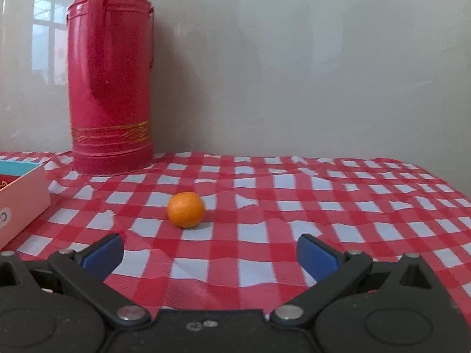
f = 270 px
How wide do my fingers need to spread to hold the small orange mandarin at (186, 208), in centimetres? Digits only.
4
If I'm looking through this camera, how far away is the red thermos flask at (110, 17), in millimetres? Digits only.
320
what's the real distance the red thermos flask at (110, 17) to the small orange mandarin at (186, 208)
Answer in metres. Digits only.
0.29
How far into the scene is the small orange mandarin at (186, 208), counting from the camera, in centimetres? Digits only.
26
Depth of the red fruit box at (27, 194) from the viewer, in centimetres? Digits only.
25
